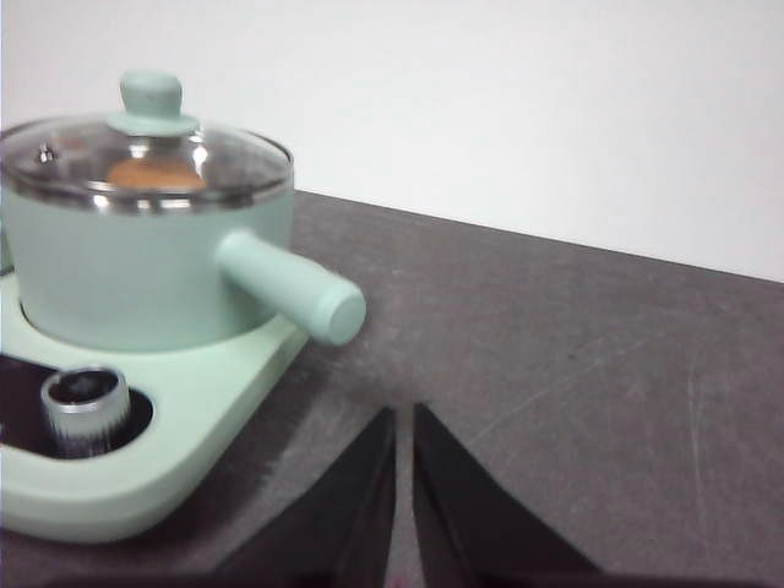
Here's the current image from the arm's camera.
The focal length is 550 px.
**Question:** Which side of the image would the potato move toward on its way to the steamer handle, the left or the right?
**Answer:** right

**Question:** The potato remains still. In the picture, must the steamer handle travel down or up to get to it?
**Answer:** up

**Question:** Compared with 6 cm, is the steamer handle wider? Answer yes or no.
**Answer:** no

